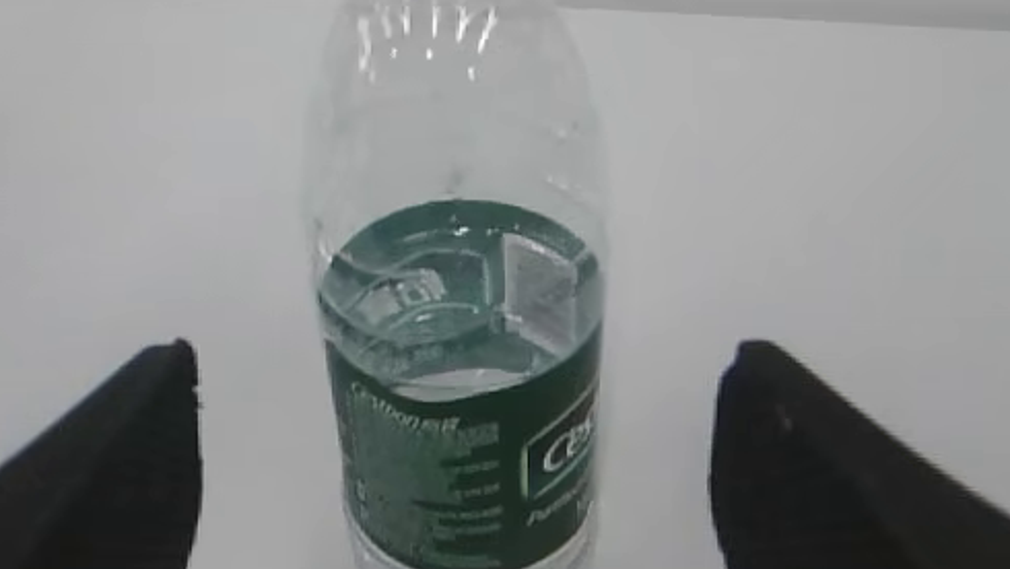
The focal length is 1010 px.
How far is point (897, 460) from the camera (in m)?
0.088
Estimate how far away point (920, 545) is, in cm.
7.5
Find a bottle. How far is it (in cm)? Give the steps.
Position in the image: (452, 178)
Endpoints: (308, 214), (602, 214)
Apparent size = 602 - 308 = 294 px
Actual size ≈ 10.4 cm
Depth = focal length · actual size / apparent size = 1010 · 10.4 / 294 = 35.7 cm
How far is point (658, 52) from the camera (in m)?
0.444
